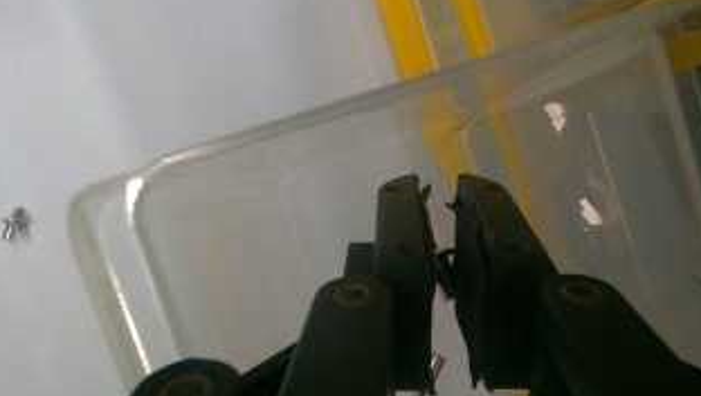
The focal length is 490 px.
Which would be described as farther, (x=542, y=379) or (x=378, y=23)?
(x=378, y=23)

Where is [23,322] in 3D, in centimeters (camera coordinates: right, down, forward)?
(-16.6, 6.3, 26.6)

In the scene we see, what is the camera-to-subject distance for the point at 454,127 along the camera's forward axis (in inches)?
9.00

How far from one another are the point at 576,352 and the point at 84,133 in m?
0.262

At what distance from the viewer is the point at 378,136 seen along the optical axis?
25.4cm

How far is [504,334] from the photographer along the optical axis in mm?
82

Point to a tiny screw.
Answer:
[437, 365]

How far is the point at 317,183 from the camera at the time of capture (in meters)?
0.257

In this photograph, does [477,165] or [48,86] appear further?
[48,86]

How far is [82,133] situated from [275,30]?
0.111 m

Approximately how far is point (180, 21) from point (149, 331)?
0.526 ft

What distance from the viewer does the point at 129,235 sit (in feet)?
0.860

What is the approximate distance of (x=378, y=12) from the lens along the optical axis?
0.251 metres

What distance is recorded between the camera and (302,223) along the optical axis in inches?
10.17

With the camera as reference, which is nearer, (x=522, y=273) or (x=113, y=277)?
(x=522, y=273)

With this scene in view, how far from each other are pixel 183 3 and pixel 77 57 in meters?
0.060

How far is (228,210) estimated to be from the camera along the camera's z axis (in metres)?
0.259

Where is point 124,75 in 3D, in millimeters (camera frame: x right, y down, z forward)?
(-114, -62, 257)
